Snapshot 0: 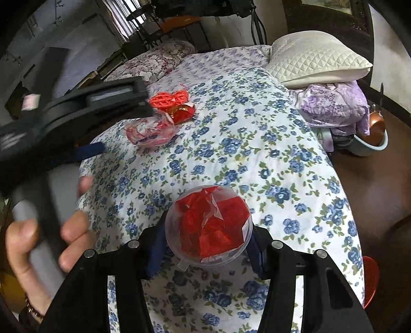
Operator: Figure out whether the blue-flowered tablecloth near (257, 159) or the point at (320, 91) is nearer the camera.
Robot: blue-flowered tablecloth near (257, 159)
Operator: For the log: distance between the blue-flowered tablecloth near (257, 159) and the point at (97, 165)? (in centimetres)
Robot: 30.9
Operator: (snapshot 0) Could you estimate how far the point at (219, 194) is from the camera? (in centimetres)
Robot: 10.2
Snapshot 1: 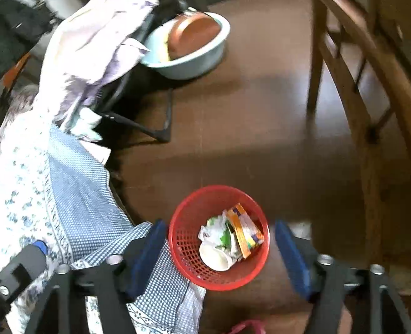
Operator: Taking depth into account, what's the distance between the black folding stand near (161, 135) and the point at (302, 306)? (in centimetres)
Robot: 70.2
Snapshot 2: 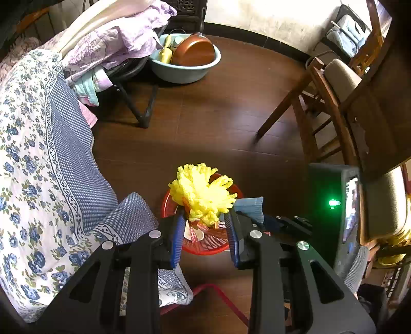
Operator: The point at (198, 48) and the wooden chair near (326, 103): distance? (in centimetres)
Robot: 57.6
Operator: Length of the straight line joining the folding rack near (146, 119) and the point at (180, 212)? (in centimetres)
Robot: 58.8
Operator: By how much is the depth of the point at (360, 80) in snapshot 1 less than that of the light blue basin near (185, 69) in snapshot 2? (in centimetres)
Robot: 40.2
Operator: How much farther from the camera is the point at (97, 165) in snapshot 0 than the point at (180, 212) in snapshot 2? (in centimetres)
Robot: 17.7
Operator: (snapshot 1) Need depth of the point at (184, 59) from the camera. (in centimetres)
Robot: 59.9
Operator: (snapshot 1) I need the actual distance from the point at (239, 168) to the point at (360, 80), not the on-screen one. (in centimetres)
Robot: 41.7
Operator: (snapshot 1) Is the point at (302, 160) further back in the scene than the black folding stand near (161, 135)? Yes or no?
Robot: No
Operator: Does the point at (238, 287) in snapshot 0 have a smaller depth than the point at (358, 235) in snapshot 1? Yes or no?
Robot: Yes
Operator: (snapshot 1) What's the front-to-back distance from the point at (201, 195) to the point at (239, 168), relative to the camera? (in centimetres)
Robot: 17.3
